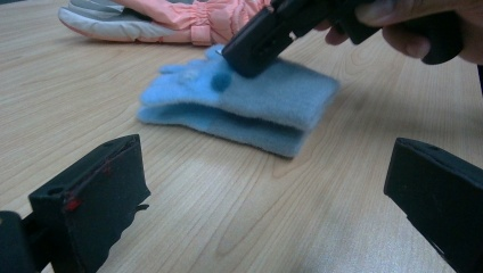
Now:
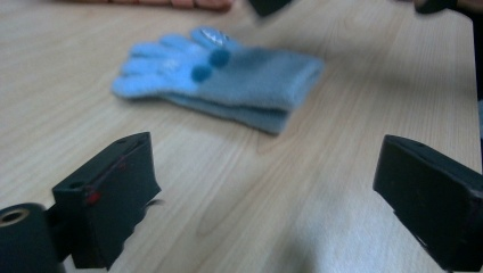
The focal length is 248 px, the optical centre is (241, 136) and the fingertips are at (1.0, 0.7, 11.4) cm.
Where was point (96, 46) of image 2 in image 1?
[125, 80]
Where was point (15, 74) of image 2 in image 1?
[54, 105]
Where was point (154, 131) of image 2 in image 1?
[175, 155]
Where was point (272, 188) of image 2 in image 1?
[289, 210]
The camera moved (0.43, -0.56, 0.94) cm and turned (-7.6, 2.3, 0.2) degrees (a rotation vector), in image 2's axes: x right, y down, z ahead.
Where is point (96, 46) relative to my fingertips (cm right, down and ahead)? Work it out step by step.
Match in image 1: (125, 80)
Lens distortion: small, but the point shifts too little to triangulate reliably
Depth ~ 20.8 cm
Right of the camera ~ -12.3 cm
Down from the camera ~ -7.7 cm
From the fingertips = (right, down, depth) - fingertips = (-12.3, -7.7, 20.8) - (1.0, 0.7, 11.4) = (-13.3, -8.4, 9.4) cm
Between the fingers? no
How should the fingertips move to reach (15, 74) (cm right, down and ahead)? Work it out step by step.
Match in image 1: (54, 105)
Lens distortion: small
Corrected for the turn = (54, 105) rotated by (7.6, -2.3, -0.2) degrees = (32, 70)
Disparity in x = 32 - 15 = 17 px
Pixels from centre = 32 - 241 = -209 px
Depth = (focal length * move right - pixels from centre * move ahead) / disparity = (248 * 0.43 - (-209) * 0.94) / 17 = (106.64 - (-196.46)) / 17 = 303.1 / 17 = 17.8 cm
Right of the camera ~ -16.4 cm
Down from the camera ~ -4.5 cm
From the fingertips = (right, down, depth) - fingertips = (-16.4, -4.5, 17.8) - (1.0, 0.7, 11.4) = (-17.4, -5.2, 6.4) cm
Between the fingers? no
